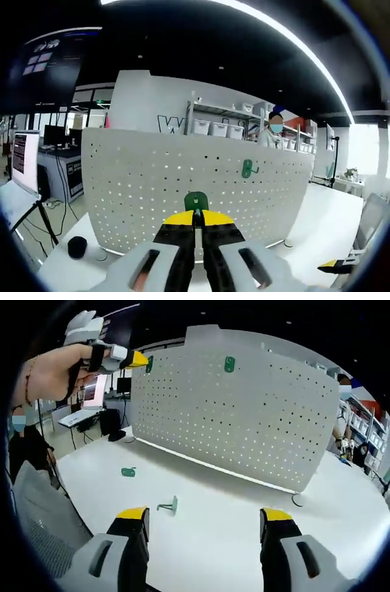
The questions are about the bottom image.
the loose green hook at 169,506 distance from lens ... 0.261 m
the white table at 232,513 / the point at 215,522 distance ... 0.047 m
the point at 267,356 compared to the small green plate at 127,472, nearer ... the point at 267,356
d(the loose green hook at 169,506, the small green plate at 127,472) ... 0.161 m
